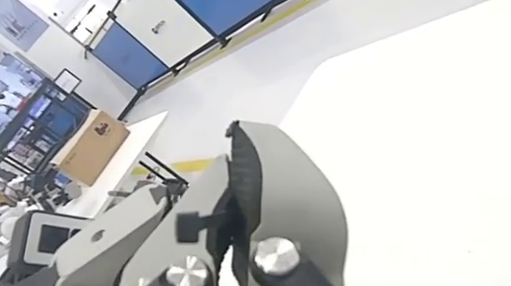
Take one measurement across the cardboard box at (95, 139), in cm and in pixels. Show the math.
Physical size ≈ 31.9 cm
Opposite edges: (69, 177), (113, 115)
Apparent size = √((113 - 69)² + (177 - 115)²) = 76 px
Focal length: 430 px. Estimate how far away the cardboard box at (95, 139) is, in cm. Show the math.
Depth = focal length × physical size / apparent size = 430 × 31.9 / 76 = 180.5 cm
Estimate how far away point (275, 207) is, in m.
0.10
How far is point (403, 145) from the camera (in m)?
0.44
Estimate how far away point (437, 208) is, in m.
0.36
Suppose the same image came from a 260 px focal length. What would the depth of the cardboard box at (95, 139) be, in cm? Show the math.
Depth = focal length × physical size / apparent size = 260 × 31.9 / 76 = 109.1 cm
